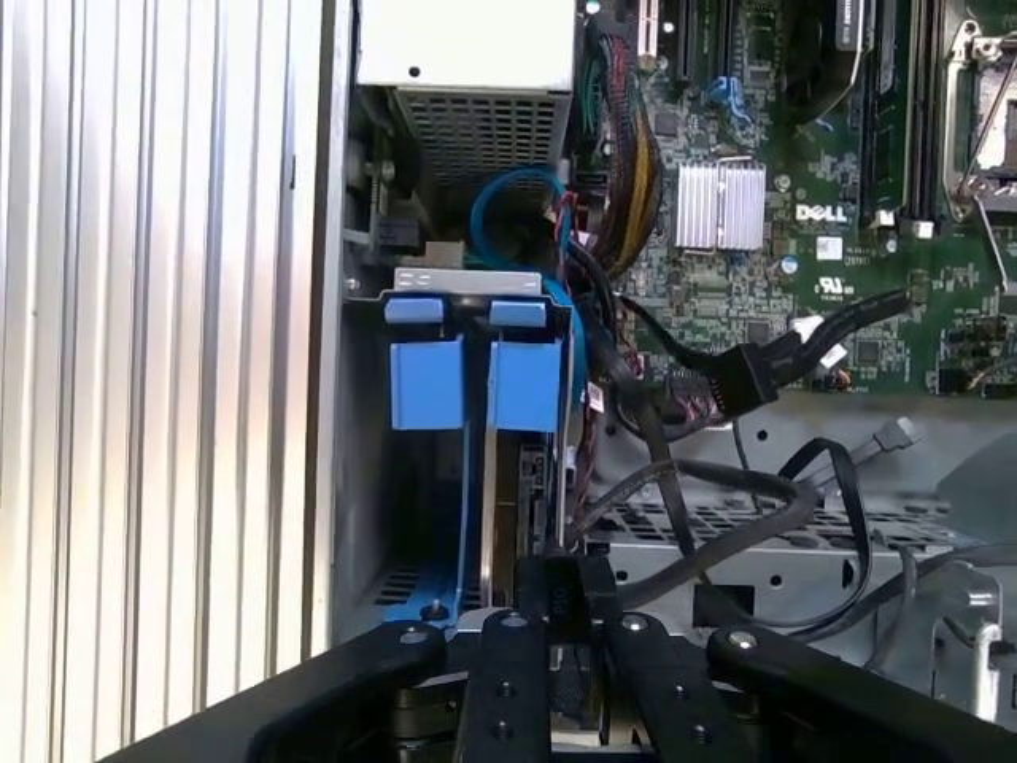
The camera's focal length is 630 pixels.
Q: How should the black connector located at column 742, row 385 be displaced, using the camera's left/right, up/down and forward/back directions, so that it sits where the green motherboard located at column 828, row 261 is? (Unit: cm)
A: right: 5.3 cm / up: 6.4 cm / forward: 2.3 cm
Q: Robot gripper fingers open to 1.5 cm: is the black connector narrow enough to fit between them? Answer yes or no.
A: no
